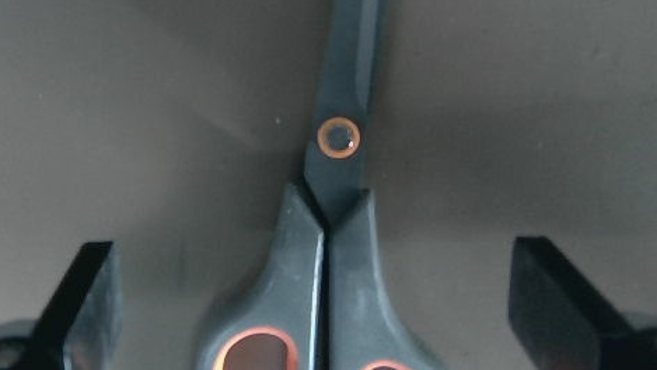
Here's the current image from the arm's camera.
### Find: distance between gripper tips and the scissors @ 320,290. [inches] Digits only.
0.7

